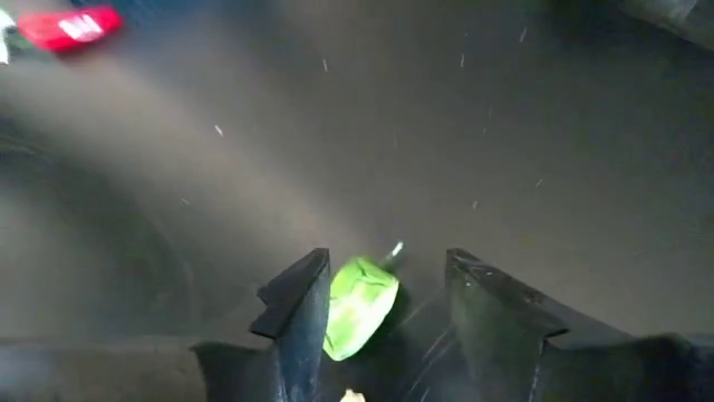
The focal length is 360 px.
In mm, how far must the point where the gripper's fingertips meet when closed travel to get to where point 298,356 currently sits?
47

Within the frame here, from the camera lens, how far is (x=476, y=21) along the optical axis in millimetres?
175

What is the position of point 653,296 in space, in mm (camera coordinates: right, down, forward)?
(106, 33, 129)

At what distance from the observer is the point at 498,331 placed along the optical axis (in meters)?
0.075

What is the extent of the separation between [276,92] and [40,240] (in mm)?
138

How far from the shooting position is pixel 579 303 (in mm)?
132

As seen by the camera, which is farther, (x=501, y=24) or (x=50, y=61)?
(x=50, y=61)

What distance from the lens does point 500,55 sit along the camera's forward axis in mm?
167

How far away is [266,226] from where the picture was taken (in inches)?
6.35

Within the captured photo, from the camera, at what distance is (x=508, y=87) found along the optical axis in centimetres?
16.2

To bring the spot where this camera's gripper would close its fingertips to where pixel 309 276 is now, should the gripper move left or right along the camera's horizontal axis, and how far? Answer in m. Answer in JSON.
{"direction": "left", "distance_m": 0.021}

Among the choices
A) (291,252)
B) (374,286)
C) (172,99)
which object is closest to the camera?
(374,286)

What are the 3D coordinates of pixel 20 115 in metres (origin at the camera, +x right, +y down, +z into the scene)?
(-0.192, -0.050, 0.203)

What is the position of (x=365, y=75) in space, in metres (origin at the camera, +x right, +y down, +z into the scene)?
(0.003, -0.063, 0.176)

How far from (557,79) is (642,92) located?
1.34 inches

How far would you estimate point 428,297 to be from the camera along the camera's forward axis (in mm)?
141

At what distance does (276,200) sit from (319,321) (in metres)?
0.086

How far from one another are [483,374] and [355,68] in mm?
146

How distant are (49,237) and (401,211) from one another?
0.173m

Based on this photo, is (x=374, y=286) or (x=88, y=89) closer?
(x=374, y=286)

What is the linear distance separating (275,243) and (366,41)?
10.9cm

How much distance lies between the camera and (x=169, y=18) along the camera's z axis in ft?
0.680

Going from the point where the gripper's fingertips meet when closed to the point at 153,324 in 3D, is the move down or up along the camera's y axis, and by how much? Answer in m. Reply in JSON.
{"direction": "down", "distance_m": 0.033}

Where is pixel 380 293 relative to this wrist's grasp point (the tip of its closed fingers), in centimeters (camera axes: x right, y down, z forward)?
(-0.2, 1.3, 2.0)

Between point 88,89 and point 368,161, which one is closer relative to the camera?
point 368,161

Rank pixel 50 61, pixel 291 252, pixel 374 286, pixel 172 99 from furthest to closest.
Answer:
1. pixel 50 61
2. pixel 172 99
3. pixel 291 252
4. pixel 374 286

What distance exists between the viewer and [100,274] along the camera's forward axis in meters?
0.167
